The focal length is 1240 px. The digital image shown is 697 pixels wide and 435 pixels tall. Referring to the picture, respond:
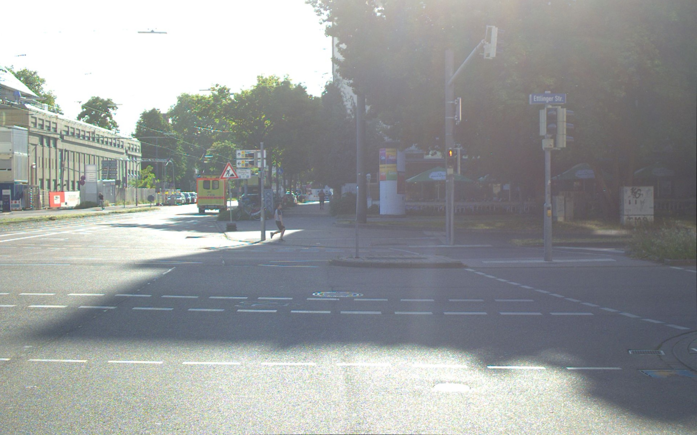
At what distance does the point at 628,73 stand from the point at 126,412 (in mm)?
36616

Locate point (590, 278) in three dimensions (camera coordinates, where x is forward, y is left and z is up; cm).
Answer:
(2197, -431, -114)

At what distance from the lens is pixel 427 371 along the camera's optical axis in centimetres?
1125

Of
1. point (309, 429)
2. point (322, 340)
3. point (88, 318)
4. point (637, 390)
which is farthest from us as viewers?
point (88, 318)

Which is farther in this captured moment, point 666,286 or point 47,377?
point 666,286

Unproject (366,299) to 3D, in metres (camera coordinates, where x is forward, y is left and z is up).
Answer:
(18.30, -0.29, -1.27)

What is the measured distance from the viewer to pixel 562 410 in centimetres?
931

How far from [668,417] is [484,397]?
1447mm

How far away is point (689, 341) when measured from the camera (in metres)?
13.7

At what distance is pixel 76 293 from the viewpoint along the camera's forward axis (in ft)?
61.1

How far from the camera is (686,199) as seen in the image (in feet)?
237

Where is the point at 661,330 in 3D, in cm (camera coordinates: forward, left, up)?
(1473, -374, -138)

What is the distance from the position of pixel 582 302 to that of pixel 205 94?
63.1 metres

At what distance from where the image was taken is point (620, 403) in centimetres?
967

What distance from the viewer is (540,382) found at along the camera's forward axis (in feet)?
35.1

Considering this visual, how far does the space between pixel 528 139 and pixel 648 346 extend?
34840 mm

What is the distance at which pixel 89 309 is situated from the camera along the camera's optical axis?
16.1m

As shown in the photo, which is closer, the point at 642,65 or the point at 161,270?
the point at 161,270

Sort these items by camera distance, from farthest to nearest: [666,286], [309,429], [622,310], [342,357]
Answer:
[666,286] → [622,310] → [342,357] → [309,429]

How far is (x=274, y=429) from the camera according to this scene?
831cm

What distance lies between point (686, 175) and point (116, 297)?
6335cm

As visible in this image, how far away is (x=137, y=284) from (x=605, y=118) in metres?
27.0

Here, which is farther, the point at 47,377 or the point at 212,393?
the point at 47,377
